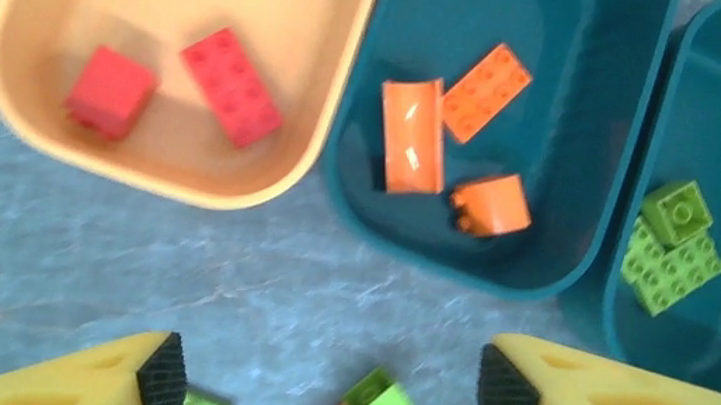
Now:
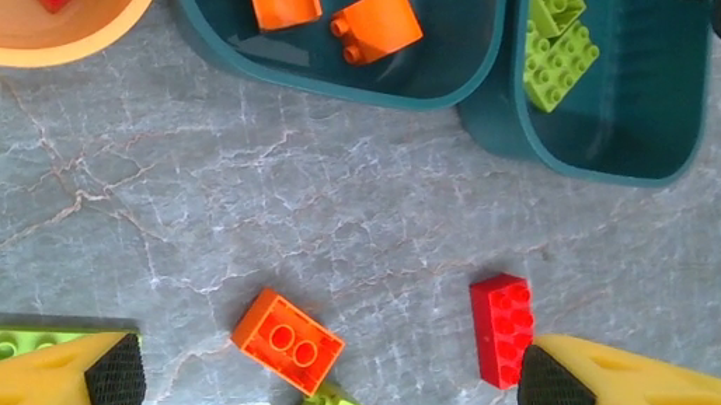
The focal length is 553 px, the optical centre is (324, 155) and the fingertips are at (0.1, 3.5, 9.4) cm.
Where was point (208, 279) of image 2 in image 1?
[297, 383]
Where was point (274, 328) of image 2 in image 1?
out of view
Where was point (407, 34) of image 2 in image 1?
[516, 220]
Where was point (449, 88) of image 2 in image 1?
[546, 281]
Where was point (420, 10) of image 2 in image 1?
[534, 200]
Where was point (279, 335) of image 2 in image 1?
out of view
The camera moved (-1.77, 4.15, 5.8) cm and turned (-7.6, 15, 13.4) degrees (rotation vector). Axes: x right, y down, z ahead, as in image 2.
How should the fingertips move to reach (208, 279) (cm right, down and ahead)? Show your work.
In image 1: (297, 383)
Lens distortion: small
Without the rotation = (297, 383) rotated by (7.6, -15, -13.4) degrees = (198, 325)
Parallax in y = 325 - 279 = 46 px
Pixels from centre = 325 - 155 = 170 px
Depth = (focal length * move down - pixels from centre * move ahead) / parallax = (553 * 4.15 - 170 * 5.8) / 46 = (2294.95 - 986) / 46 = 1308.95 / 46 = 28.5 cm
Right of the camera = (x - centre x) * depth / focal length = (208 - 324) * 28.5 / 553 = -6.0 cm
Down from the camera = (y - centre y) * depth / focal length = (279 - 155) * 28.5 / 553 = 6.4 cm
From the fingertips = (right, down, depth) - fingertips = (-6.0, 6.4, 28.5) - (0.1, 3.5, 9.4) = (-6.1, 2.9, 19.1) cm
Is that point where the fingertips would close? no
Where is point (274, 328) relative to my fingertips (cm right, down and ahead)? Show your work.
In image 1: out of view, so can't triangulate
Depth ~ 27.0 cm
Right of the camera = (x - centre x) * depth / focal length = (274 - 324) * 27.0 / 553 = -2.4 cm
Down from the camera = (y - centre y) * depth / focal length = (328 - 155) * 27.0 / 553 = 8.4 cm
From the fingertips = (right, down, depth) - fingertips = (-2.4, 8.4, 27.0) - (0.1, 3.5, 9.4) = (-2.5, 4.9, 17.6) cm
Is that point where the fingertips would close? no
